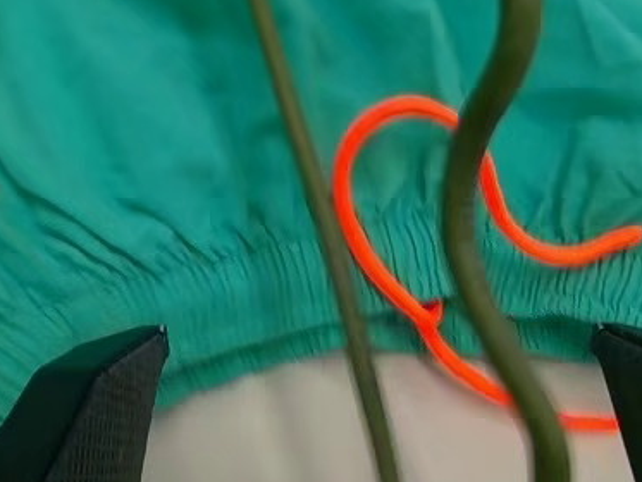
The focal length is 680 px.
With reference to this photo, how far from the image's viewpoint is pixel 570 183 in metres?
0.21

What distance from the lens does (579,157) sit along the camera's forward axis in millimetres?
211

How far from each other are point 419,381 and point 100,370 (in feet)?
0.40

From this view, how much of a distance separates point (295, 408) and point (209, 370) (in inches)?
0.96

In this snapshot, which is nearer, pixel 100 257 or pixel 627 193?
pixel 100 257

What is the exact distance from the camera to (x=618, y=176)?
20.7 cm

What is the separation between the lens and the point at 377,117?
0.581 feet

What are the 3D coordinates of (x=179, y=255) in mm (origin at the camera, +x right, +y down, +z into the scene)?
(-33, 4, 161)

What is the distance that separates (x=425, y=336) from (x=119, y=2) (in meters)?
0.12

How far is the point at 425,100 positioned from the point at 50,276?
103 mm

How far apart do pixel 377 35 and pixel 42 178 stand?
9.4 centimetres

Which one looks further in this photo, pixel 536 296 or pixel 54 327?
pixel 536 296

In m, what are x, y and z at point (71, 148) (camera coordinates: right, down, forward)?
(-0.058, -0.021, 0.159)

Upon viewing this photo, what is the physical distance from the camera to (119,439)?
8.1cm

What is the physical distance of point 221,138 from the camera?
0.17m

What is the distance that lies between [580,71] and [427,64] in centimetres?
6.0

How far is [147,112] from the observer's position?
6.48 inches

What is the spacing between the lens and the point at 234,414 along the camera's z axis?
6.45 inches

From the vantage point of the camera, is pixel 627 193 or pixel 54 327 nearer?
pixel 54 327

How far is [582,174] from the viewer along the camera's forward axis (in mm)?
210

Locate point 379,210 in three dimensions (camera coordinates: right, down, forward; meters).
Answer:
(0.016, -0.008, 0.182)
